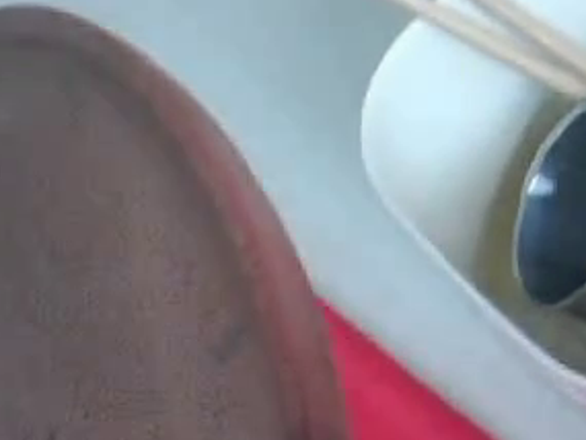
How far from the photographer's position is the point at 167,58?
0.635 metres

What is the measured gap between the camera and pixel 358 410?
0.443 meters

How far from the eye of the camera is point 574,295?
35.0 cm

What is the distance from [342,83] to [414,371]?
0.589 ft

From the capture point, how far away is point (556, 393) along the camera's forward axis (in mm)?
414

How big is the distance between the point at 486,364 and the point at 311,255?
11.4cm

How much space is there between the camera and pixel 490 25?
37.6 centimetres

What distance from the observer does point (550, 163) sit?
380mm

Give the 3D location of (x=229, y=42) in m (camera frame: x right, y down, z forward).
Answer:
(-0.038, -0.106, 0.615)

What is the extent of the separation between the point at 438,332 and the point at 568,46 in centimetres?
13.9

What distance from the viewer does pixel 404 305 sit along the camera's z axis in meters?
0.469

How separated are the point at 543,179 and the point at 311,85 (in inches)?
8.33

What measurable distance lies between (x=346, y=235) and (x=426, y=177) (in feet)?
0.438

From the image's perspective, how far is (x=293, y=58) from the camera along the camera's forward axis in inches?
22.99

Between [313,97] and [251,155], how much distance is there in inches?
1.82

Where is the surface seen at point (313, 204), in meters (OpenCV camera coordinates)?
(0.011, -0.008, 0.524)

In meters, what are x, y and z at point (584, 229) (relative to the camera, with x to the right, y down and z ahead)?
(0.109, 0.003, 0.376)

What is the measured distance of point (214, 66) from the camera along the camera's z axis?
61.1cm
